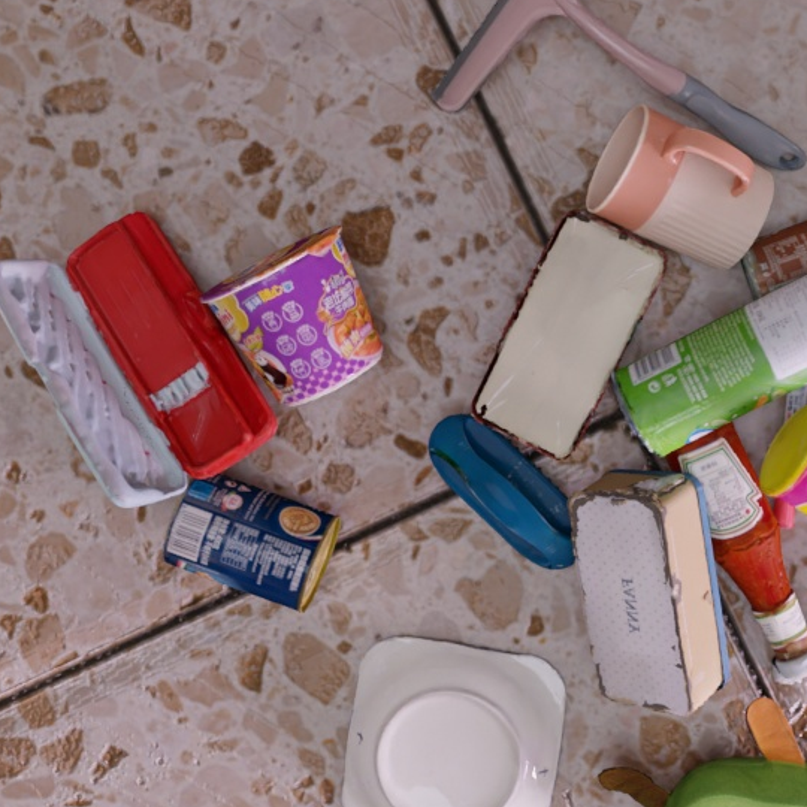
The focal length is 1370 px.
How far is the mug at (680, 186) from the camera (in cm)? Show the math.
Opposite edges: (600, 154), (764, 224)
Real span ≈ 12.2 cm
Span in pixels = √((764 − 600)² + (224 − 154)²) = 178 px
Depth = focal length × real span / span in pixels = 1370 × 12.2 / 178 = 93.9 cm
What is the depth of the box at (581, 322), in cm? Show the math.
Opposite edges: (620, 229), (514, 441)
Real span ≈ 16.9 cm
Span in pixels = √((620 − 514)² + (441 − 229)²) = 237 px
Depth = focal length × real span / span in pixels = 1370 × 16.9 / 237 = 97.7 cm
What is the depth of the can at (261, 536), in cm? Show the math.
Opposite edges: (175, 512), (325, 568)
Real span ≈ 11.7 cm
Span in pixels = √((325 − 175)² + (568 − 512)²) = 160 px
Depth = focal length × real span / span in pixels = 1370 × 11.7 / 160 = 100.2 cm
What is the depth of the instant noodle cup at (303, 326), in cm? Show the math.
Opposite edges: (204, 304), (340, 229)
Real span ≈ 11.1 cm
Span in pixels = √((340 − 204)² + (304 − 229)²) = 155 px
Depth = focal length × real span / span in pixels = 1370 × 11.1 / 155 = 98.1 cm
